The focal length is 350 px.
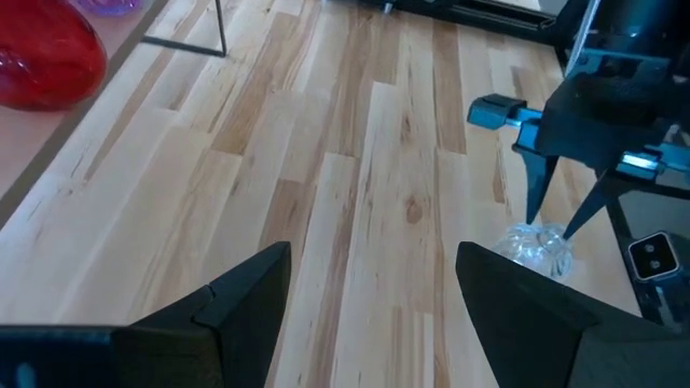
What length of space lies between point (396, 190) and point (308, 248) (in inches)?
4.84

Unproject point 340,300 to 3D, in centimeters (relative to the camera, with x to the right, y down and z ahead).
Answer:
(-0.7, 9.5, 32.2)

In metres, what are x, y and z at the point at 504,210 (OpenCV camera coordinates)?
(0.184, 0.016, 0.409)

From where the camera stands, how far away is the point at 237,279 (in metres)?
0.076

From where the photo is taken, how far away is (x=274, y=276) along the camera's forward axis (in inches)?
3.42

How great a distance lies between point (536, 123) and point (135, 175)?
37.6 centimetres

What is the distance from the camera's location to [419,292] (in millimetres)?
338

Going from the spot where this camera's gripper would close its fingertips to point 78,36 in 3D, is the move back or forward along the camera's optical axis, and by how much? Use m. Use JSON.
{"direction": "forward", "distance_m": 0.084}

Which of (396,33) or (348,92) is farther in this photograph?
(396,33)

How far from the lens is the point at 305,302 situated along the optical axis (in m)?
0.315

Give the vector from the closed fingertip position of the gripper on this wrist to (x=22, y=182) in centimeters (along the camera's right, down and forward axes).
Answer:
(-18.4, -2.7, 7.5)

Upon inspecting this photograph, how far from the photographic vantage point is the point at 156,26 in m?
0.480

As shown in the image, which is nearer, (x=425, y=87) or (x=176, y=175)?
(x=176, y=175)

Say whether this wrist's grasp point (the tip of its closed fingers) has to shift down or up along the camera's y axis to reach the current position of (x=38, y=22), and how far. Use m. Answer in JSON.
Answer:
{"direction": "up", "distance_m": 0.109}

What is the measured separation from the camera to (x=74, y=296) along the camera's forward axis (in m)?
0.287

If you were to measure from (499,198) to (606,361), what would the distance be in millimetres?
390

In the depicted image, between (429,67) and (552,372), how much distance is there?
0.527 meters

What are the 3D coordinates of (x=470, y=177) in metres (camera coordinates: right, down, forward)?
(0.151, -0.024, 0.428)

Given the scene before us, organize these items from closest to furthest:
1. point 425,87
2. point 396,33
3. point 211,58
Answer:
point 211,58
point 425,87
point 396,33

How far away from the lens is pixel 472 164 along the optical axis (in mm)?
441

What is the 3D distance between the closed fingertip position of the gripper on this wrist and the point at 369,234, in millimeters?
255

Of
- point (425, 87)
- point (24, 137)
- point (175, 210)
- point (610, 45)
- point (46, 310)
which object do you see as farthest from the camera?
point (425, 87)

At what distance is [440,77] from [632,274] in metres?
0.349

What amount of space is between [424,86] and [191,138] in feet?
1.061

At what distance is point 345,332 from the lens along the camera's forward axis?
1.009 ft

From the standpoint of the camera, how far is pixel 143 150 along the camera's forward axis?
37.2cm

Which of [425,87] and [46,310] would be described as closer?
[46,310]
